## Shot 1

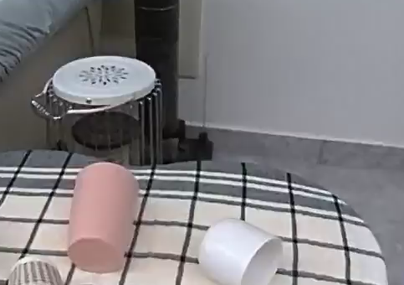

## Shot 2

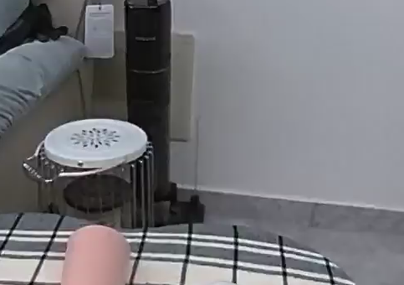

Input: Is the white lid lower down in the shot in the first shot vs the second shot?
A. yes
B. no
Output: B.
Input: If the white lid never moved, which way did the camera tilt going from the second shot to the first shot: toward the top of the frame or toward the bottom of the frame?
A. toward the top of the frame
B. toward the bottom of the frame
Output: B.
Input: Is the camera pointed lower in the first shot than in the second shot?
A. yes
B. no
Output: A.
